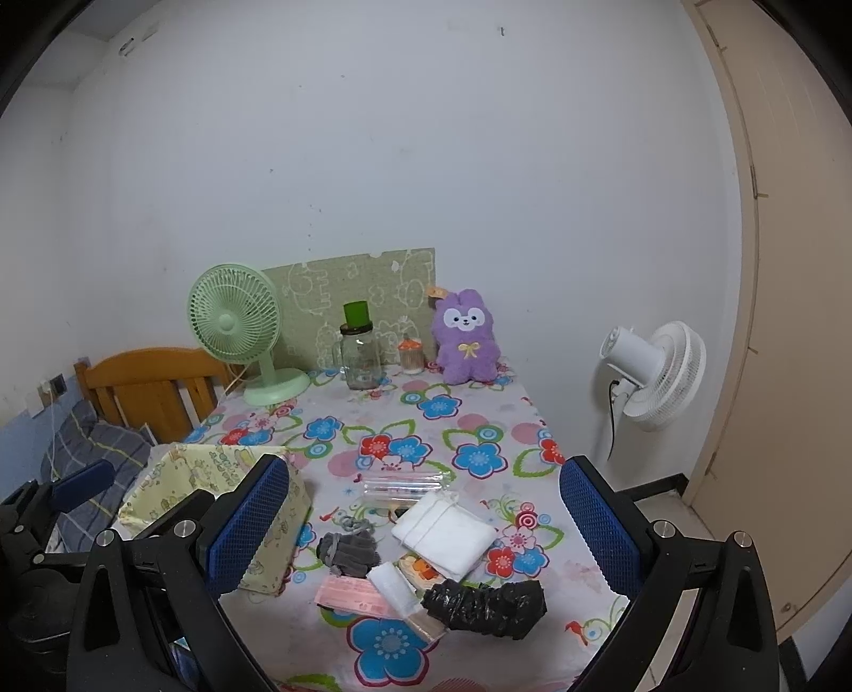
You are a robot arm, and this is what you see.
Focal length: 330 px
Estimate how far from the lens the grey glove is.
Approx. 29.1 cm
I need to know which is nearer the camera, the yellow patterned fabric box or the pink packet.
The pink packet
Which is closer to the camera if you compare the green desk fan at pixel (x=240, y=333) and the folded white cloth?
The folded white cloth
I want to know how far the white floor fan at pixel (x=658, y=373) is from the camera.
Approx. 63.3 cm
I'd like to know the width of the purple plush rabbit.
Approx. 13.0 cm
